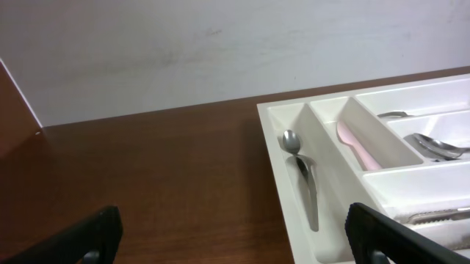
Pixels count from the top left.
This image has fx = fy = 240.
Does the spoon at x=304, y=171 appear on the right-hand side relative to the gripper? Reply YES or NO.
YES
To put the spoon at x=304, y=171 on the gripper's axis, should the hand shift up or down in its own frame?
down
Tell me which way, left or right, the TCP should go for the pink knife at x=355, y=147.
right
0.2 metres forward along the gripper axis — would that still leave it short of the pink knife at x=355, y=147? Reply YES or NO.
YES
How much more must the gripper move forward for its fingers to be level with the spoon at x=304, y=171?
0.22 metres
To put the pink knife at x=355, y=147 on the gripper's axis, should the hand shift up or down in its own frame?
down
